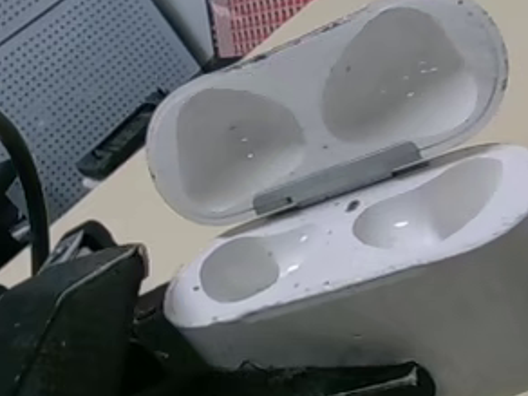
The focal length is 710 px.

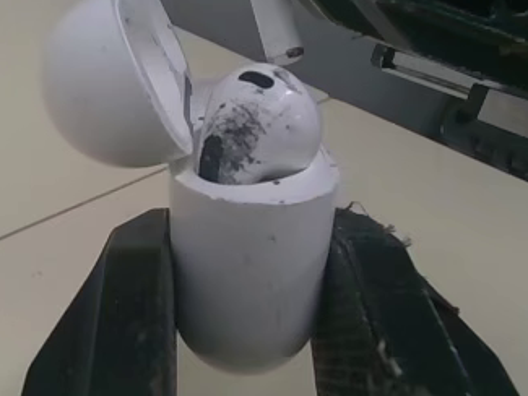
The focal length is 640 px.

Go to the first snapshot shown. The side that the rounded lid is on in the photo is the right.
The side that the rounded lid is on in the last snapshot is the left.
